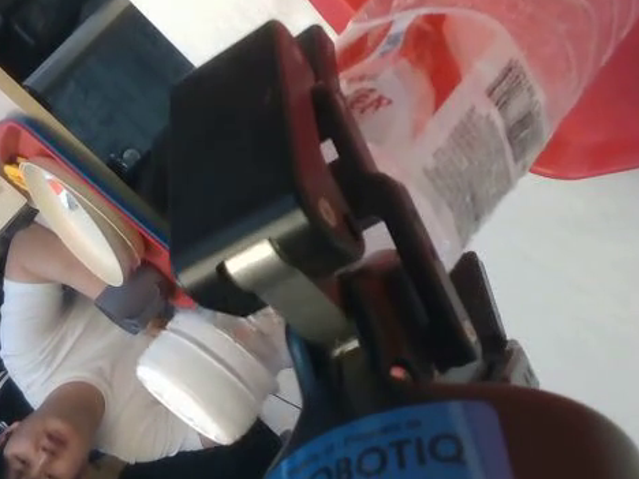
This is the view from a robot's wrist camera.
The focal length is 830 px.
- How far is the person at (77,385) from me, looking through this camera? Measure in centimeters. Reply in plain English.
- The camera is separated from the person at (77,385) by 180.7 cm.
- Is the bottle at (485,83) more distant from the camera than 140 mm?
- Yep
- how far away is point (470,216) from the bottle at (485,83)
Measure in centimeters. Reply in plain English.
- In the real scene, the bottle at (485,83) and point (470,216) are separated by 3.3 cm, point to point.
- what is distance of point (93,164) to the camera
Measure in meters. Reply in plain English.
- The distance from the camera to point (93,164) is 1.151 m.
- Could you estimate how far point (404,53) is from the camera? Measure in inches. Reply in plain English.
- The z-distance from the camera to point (404,53) is 8.3 in.
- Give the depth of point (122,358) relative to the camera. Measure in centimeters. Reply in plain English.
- From where the picture was taken, point (122,358) is about 184.3 cm away.
